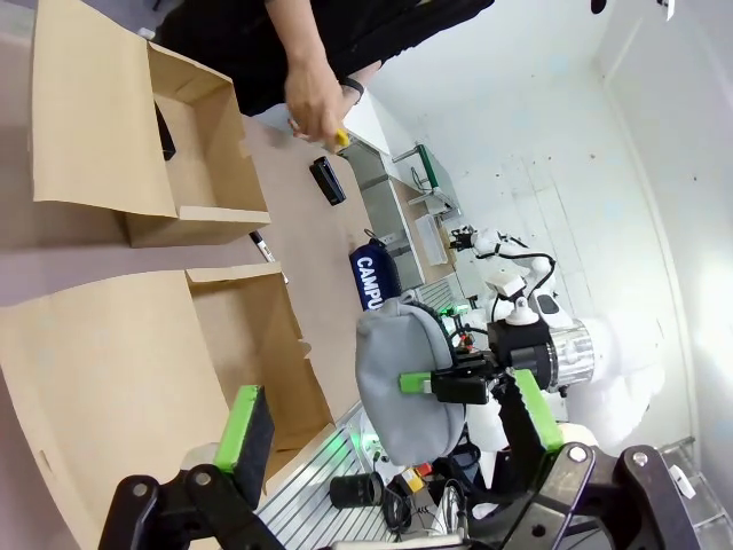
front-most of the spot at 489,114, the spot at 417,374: the spot at 417,374
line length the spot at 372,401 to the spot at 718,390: 329.8 cm
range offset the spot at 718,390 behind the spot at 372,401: 178.0 cm
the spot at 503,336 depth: 46.1 cm
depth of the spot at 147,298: 33.2 cm
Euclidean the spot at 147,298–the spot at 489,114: 344.7 cm
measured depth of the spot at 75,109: 26.2 cm
